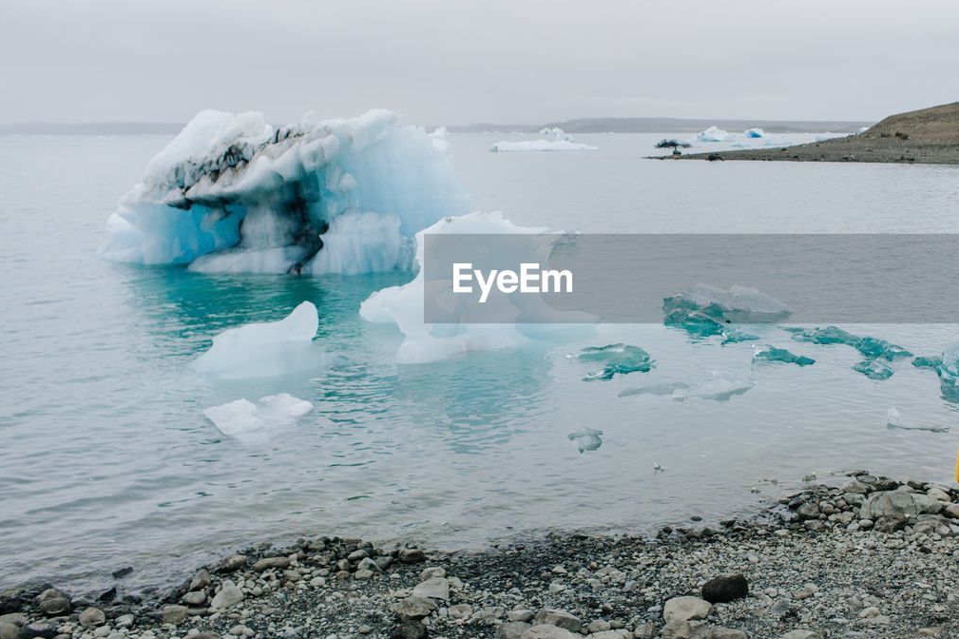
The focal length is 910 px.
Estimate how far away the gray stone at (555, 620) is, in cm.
582.4
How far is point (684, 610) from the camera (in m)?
5.92
